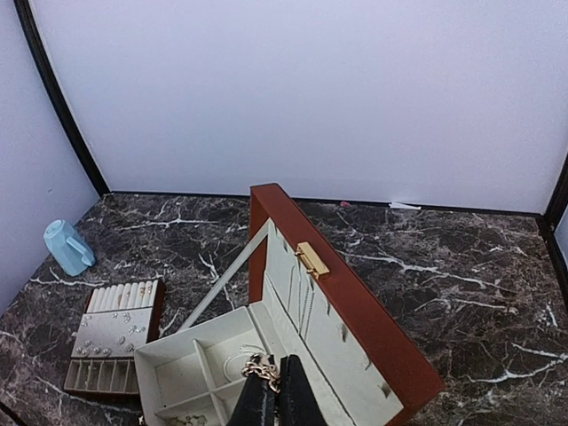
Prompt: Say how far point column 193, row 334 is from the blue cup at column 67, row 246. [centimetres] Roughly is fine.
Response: 38

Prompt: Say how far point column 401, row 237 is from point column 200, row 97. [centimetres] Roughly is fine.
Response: 46

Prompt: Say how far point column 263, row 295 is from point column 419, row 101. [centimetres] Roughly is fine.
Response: 39

